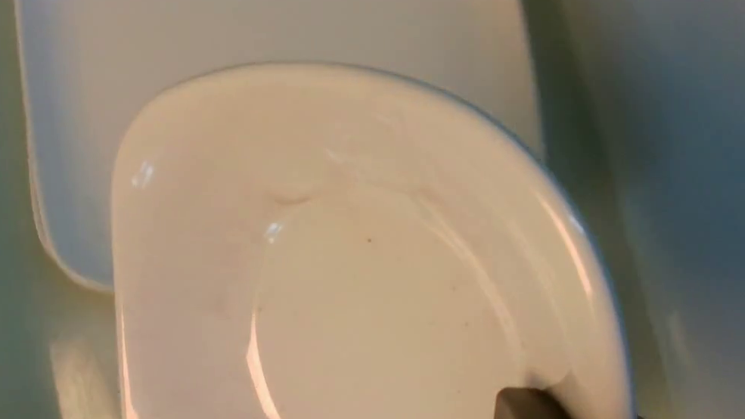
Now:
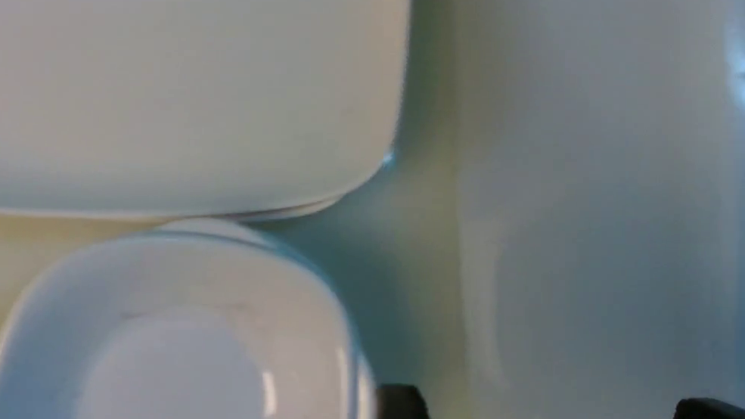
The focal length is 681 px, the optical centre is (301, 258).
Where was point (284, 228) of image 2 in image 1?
hidden
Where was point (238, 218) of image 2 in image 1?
hidden
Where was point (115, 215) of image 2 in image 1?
hidden
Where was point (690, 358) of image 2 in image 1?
out of view
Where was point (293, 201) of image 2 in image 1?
hidden
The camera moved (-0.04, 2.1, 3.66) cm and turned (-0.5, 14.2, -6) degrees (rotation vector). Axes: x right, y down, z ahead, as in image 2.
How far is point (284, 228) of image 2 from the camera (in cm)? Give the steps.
Match in image 1: hidden, so can't triangulate
Depth by eye ~ 29.9 cm
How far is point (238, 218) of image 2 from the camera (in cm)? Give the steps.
Match in image 1: hidden, so can't triangulate
Depth by eye ~ 27.2 cm
